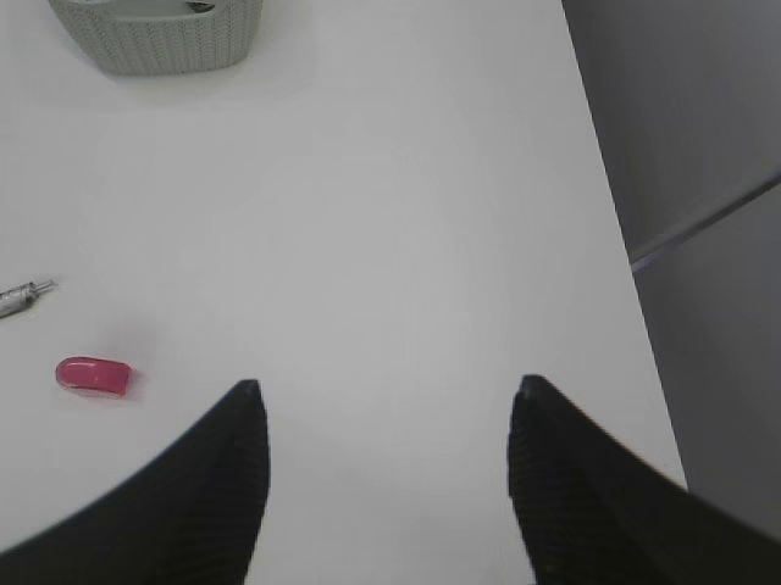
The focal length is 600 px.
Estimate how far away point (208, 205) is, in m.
0.45
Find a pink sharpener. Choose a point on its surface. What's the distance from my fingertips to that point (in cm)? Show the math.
Where the fingertips would meet: pixel (386, 395), depth ≈ 12.1 cm
Pink sharpener: pixel (77, 372), depth ≈ 35.7 cm
Ahead = object depth - fingertip depth = 35.7 - 12.1 = 23.6 cm
Right of the fingertips ≈ -18.5 cm
Down from the fingertips ≈ 3.5 cm
Total distance = sqrt(ahead^2 + right^2 + down^2) = sqrt(23.6^2 + (-18.5)^2 + 3.5^2) = 30.2 cm
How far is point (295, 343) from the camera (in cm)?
42.3
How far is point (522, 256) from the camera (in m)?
0.48
